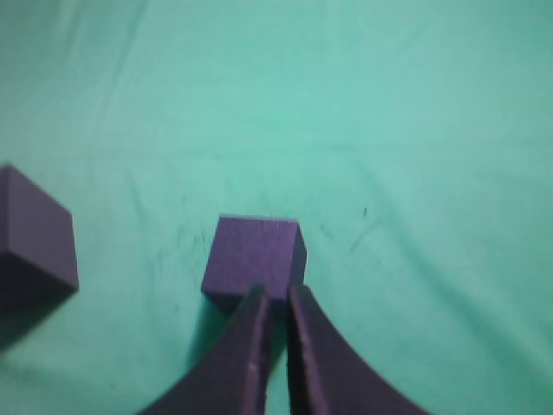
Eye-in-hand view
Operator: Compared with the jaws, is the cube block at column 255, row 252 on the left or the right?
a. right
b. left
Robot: b
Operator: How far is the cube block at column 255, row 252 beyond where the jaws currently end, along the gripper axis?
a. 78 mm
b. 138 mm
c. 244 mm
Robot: b
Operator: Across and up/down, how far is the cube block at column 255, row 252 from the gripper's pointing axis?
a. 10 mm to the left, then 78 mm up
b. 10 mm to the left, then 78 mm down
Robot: b
